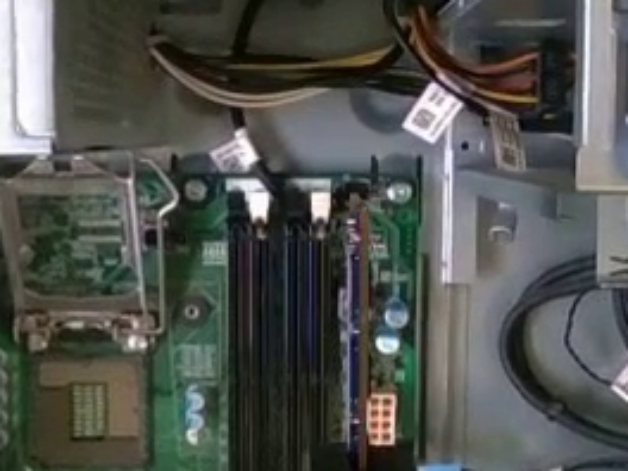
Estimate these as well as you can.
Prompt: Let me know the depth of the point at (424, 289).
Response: 348 mm

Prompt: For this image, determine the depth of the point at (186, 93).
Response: 339 mm

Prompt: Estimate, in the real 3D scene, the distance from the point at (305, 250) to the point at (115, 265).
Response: 69 mm

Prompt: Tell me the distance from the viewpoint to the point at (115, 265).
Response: 336 mm

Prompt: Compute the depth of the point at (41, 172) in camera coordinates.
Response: 306 mm

